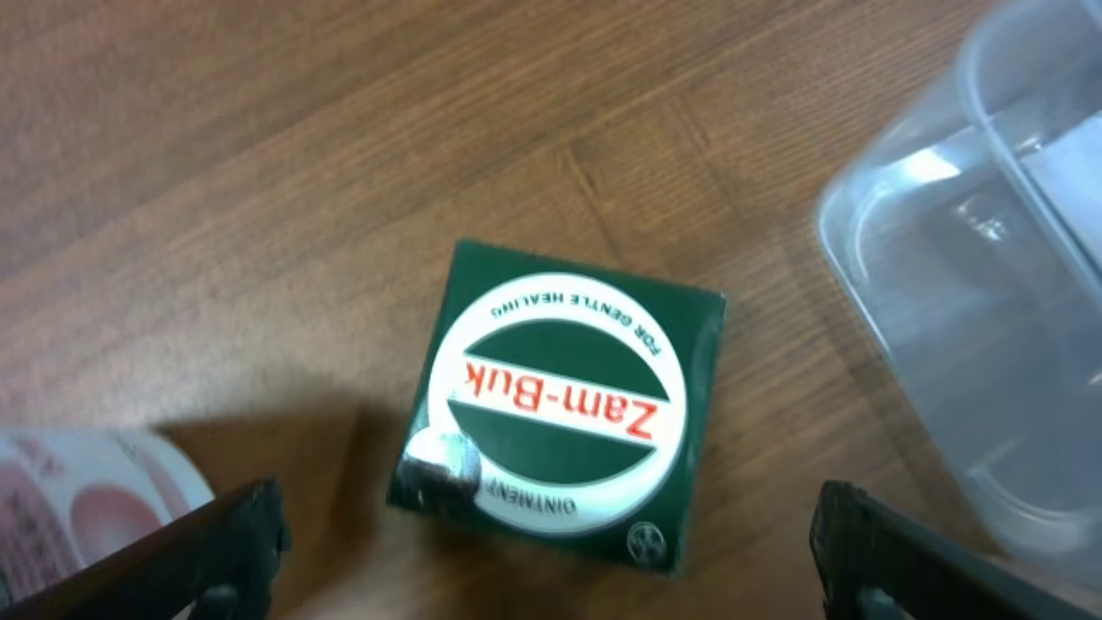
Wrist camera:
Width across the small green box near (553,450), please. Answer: 6.3 centimetres or so.
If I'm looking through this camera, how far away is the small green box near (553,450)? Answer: Maybe 12.1 centimetres.
